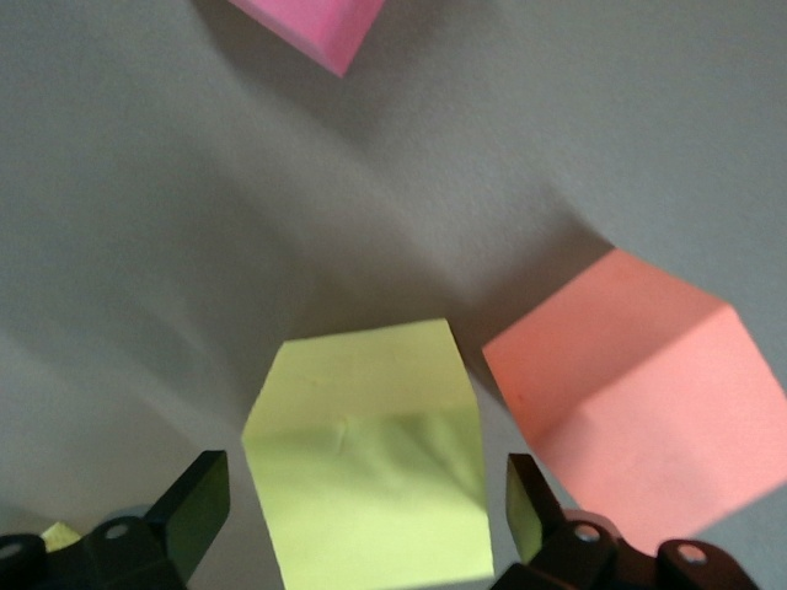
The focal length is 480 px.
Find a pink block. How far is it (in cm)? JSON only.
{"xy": [641, 390], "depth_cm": 12.0}
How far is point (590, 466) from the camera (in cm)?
12.7
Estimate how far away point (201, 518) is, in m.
0.131
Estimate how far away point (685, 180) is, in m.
0.163
